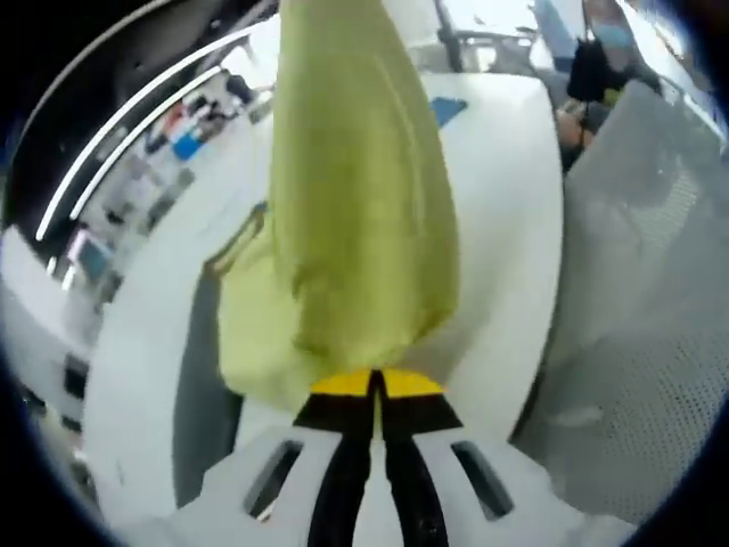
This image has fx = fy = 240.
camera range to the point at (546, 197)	0.21 m
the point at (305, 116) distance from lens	0.09 m
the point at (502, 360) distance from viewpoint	0.15 m
